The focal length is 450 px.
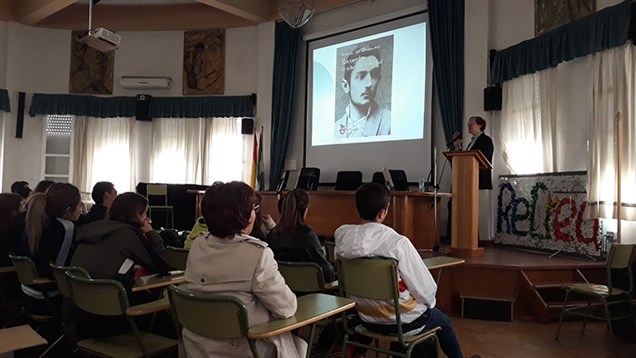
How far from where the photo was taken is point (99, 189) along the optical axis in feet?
12.5

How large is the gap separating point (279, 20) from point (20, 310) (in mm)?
7525

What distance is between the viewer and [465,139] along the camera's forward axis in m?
7.02

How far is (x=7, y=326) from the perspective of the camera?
10.5 feet

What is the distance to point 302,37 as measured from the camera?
936 cm

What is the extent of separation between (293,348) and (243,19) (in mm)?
9233

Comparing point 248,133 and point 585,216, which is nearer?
point 585,216

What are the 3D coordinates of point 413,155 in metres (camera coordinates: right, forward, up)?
(1.60, 7.60, 0.39)

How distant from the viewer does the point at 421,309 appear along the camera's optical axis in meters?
2.30

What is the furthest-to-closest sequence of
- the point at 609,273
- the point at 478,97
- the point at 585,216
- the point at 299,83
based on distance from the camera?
1. the point at 299,83
2. the point at 478,97
3. the point at 585,216
4. the point at 609,273

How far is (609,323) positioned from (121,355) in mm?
3356

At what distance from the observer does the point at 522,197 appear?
20.3ft

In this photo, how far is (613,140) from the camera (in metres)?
5.09

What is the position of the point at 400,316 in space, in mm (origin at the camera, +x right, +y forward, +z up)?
(404, 2229, -676)

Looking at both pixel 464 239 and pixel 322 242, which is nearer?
pixel 464 239

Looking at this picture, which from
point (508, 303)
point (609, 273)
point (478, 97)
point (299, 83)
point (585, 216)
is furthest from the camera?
point (299, 83)

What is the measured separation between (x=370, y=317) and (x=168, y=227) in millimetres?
7546

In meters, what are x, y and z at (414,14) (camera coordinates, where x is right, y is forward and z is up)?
(1.65, 7.76, 2.82)

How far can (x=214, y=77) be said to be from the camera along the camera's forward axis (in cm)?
1012

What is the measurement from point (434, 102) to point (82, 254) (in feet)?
20.2

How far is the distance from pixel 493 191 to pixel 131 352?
592cm

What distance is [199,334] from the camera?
1.75 m

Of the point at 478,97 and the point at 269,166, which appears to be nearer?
the point at 478,97
